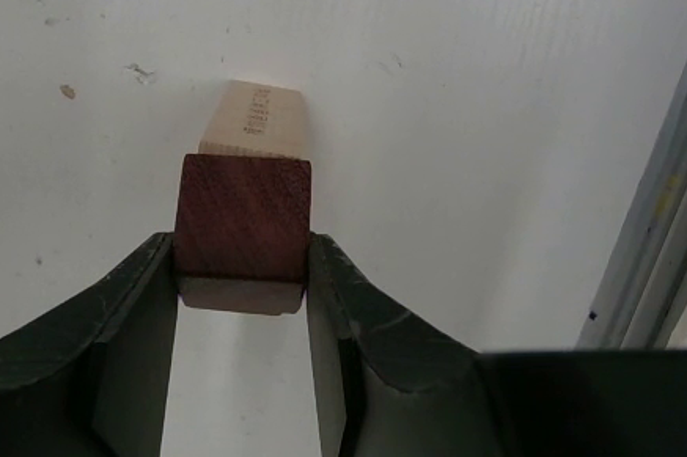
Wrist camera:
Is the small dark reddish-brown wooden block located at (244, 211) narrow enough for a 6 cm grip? Yes
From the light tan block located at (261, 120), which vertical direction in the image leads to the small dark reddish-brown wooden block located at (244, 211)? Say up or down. down
